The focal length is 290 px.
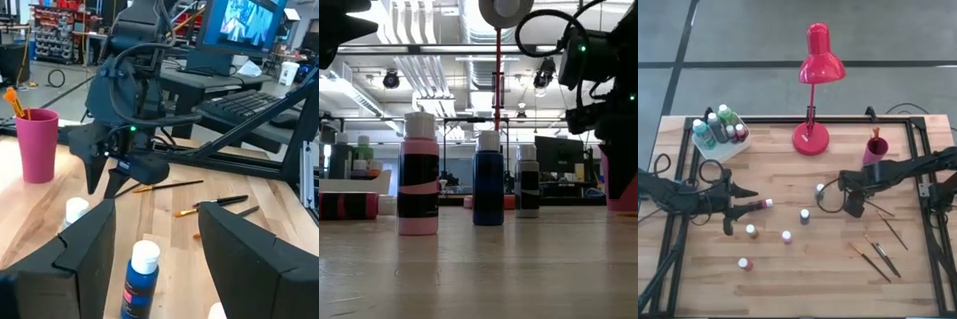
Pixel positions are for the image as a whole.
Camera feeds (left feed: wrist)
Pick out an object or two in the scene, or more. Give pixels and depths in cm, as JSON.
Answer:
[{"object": "blue bottle", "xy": [140, 279], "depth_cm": 28.4}]

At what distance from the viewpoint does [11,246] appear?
0.38 metres

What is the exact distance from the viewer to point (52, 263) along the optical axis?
0.06m

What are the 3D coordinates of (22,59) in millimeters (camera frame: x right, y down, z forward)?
(-1960, -1440, 3928)

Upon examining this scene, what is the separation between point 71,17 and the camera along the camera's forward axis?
15.897 ft

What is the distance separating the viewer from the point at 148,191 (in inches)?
22.59

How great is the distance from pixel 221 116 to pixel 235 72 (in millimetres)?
437

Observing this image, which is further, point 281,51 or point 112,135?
point 281,51

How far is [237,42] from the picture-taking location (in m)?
1.10

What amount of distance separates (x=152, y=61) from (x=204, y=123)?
0.58 metres

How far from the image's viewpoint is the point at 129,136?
1.373 feet

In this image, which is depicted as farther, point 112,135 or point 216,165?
point 216,165

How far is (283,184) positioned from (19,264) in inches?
28.22

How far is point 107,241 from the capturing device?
0.09 meters

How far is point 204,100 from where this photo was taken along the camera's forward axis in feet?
3.29

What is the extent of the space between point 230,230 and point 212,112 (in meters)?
0.86

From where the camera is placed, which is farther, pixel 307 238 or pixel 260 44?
pixel 260 44

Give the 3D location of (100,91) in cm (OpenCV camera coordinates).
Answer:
(-7.0, -8.0, 33.6)
